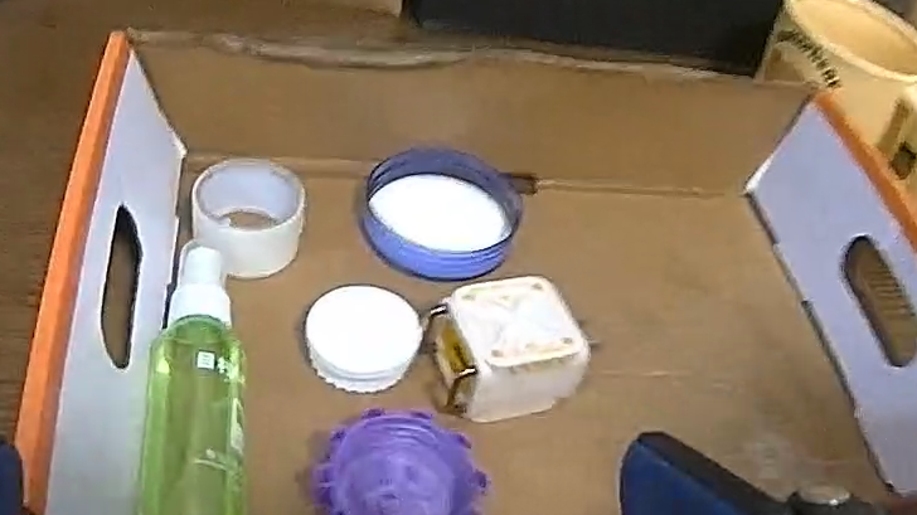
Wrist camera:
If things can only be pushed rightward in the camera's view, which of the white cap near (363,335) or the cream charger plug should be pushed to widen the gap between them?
The cream charger plug.
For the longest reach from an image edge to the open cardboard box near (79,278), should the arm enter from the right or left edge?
Right.
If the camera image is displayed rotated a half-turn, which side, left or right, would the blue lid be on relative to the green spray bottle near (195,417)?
Left.
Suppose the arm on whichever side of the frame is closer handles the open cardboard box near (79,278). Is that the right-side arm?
No.
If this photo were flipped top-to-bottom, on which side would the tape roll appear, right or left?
Left.
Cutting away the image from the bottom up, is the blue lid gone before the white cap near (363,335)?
No.
